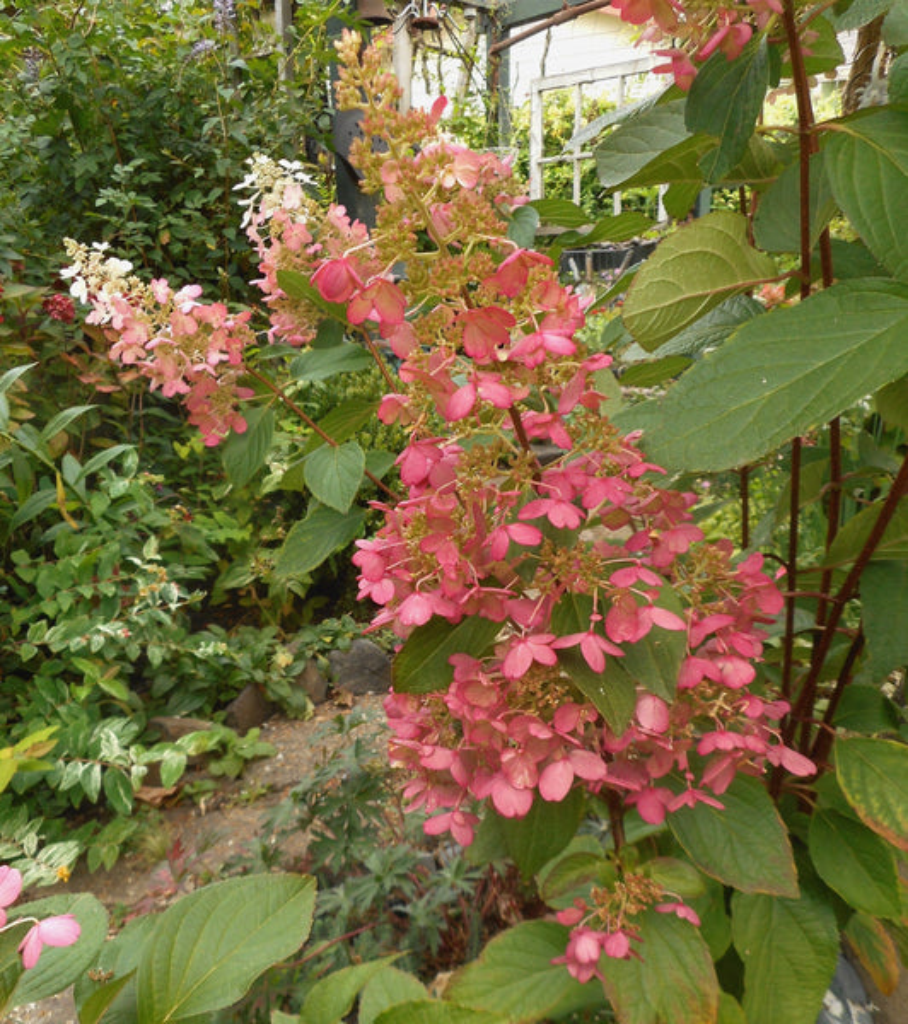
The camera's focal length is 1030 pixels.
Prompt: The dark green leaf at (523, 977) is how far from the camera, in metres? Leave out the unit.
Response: 0.785

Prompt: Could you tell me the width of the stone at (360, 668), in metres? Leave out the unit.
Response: 0.127

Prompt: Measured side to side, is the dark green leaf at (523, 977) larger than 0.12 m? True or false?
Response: False

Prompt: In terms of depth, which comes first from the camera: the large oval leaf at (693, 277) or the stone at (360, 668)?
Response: large oval leaf

